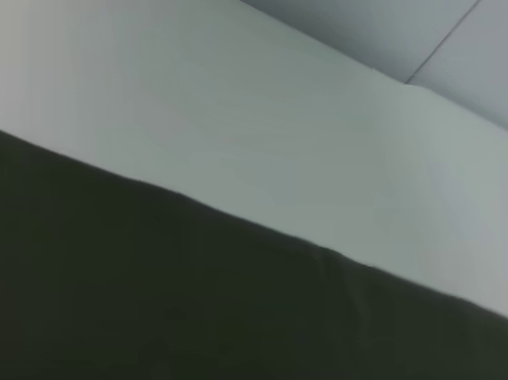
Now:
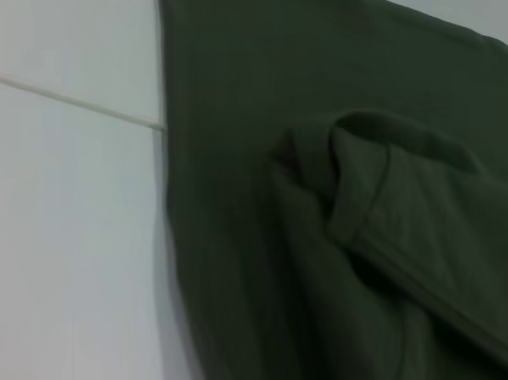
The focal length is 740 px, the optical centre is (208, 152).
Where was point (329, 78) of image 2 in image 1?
[120, 333]
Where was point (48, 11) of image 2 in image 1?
out of view
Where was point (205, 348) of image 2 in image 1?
out of view
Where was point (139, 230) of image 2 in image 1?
out of view
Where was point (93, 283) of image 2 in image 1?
out of view
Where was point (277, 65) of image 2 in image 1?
[60, 322]
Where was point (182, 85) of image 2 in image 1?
out of view
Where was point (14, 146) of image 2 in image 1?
out of view
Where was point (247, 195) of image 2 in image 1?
out of view
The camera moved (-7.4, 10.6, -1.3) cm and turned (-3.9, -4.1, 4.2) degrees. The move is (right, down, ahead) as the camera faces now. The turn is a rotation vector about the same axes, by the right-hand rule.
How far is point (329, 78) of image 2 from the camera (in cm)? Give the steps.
Same point in image 1: (120, 333)
Lens distortion: small
With the camera's turn undone = (120, 333) rotated by (3.9, 4.1, -4.2) degrees = (186, 284)
Shift in y = 284 − 78 = 206 px
Pixels from centre = 284 − 152 = 132 px
Depth = (focal length × move down − pixels from centre × move ahead) / shift = (740 × 10.6 − 132 × (-1.3)) / 206 = (7844 − (-171.6)) / 206 = 8015.6 / 206 = 38.9 cm
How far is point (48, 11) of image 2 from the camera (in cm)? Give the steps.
Same point in image 1: out of view, so can't triangulate
Depth ≈ 33.2 cm
